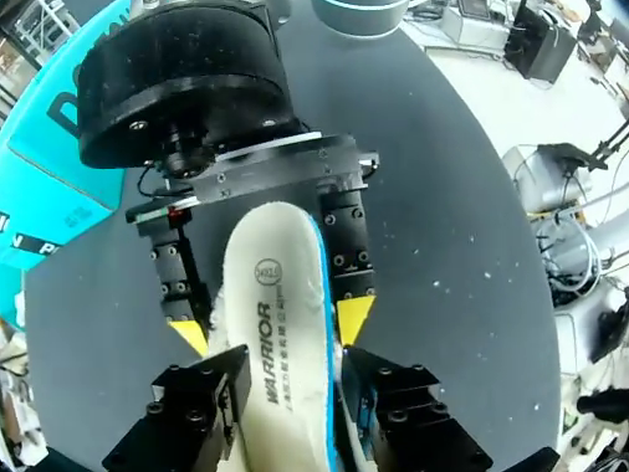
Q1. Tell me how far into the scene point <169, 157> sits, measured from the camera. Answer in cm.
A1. 7.1

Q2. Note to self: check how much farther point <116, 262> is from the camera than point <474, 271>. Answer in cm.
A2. 3.0

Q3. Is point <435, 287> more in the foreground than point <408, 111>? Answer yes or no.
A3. yes

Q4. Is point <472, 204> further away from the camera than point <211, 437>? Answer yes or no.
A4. yes

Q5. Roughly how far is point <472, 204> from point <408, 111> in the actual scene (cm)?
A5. 10.4

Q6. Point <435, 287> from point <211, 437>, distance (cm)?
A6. 16.1

